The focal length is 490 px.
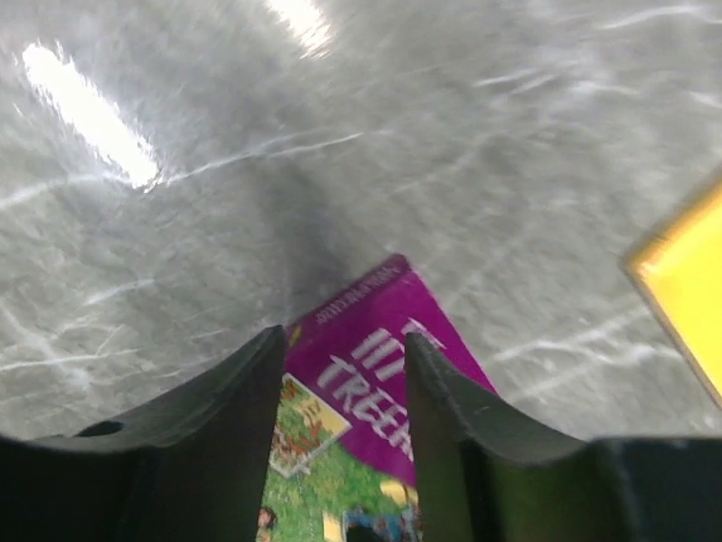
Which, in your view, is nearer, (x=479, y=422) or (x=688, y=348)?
(x=479, y=422)

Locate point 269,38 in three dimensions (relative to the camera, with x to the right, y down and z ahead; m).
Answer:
(-0.032, -0.080, 0.170)

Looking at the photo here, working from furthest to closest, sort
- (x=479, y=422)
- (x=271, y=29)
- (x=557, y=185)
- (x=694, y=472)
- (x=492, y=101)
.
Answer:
(x=557, y=185)
(x=492, y=101)
(x=271, y=29)
(x=479, y=422)
(x=694, y=472)

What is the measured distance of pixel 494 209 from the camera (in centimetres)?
21.5

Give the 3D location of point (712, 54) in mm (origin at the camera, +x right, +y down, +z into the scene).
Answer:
(150, -92, 210)

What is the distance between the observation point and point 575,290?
0.797 ft

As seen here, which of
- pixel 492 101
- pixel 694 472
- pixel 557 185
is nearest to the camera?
pixel 694 472

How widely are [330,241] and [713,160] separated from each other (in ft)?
0.608

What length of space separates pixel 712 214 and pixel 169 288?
0.245 meters

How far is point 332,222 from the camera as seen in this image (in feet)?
0.660

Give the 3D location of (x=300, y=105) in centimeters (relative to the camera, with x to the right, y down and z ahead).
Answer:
(-2.2, -6.0, 18.1)

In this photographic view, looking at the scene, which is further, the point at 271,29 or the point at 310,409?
the point at 310,409

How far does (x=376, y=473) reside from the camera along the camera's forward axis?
219 mm

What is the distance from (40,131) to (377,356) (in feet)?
0.477

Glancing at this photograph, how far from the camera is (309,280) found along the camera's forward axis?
20.9cm

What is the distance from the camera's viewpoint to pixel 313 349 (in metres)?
0.194

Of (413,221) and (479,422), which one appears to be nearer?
(479,422)

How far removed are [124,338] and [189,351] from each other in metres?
0.026

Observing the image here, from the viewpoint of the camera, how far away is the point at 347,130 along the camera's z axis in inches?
7.42

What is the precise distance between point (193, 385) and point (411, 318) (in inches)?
4.57

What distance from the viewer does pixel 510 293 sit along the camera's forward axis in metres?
0.234

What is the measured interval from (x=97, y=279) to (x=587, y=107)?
0.689ft

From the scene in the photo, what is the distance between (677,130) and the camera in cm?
22.0
